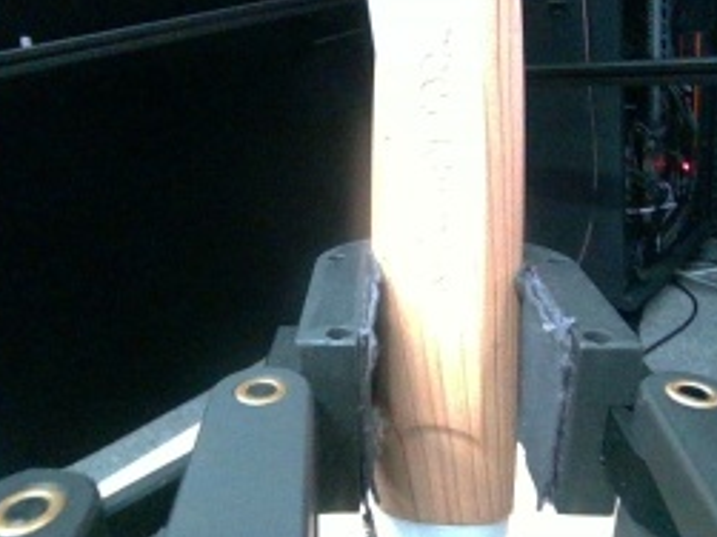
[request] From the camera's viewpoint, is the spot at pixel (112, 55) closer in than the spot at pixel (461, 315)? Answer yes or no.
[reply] No.
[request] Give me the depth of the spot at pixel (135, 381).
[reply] About 123.2 cm.
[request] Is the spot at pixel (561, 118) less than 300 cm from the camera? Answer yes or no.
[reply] Yes.
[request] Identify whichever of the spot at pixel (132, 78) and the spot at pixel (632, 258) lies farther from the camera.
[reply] It would be the spot at pixel (632, 258).
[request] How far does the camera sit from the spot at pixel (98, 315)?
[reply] It's roughly 116.7 cm from the lens.
